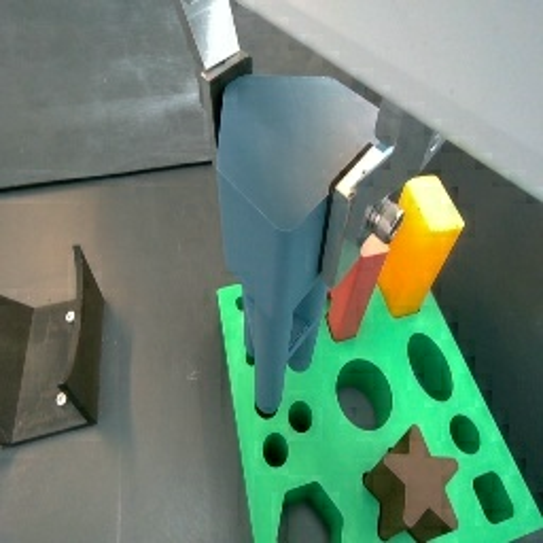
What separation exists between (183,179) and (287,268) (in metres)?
0.425

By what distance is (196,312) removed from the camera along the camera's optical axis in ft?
1.306

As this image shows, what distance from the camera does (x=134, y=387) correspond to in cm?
35.3

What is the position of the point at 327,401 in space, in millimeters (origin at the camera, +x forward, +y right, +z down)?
(303, 57, 90)

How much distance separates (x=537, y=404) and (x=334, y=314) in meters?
0.228

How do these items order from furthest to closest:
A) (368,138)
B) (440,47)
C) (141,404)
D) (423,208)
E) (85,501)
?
(141,404), (85,501), (423,208), (368,138), (440,47)

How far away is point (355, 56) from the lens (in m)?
0.074

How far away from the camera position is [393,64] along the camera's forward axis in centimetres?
6.9

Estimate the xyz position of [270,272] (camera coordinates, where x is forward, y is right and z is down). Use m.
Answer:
(0.120, 0.002, 0.000)

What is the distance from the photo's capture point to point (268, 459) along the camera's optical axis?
318mm

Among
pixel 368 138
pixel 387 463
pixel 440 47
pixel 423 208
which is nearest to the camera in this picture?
pixel 440 47

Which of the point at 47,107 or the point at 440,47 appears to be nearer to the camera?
the point at 440,47

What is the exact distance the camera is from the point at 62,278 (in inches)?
16.24

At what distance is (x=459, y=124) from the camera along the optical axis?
0.213 ft

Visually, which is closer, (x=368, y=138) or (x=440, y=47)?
(x=440, y=47)

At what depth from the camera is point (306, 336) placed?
0.208 m

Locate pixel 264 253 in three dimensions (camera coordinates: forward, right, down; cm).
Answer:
(11.7, 0.0, -0.5)

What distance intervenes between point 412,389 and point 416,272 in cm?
8.3

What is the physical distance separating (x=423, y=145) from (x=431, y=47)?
0.108 ft

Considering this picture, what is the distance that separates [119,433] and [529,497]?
1.212 feet

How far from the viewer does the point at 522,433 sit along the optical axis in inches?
13.03

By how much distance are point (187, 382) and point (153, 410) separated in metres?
0.040

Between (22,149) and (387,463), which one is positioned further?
(22,149)
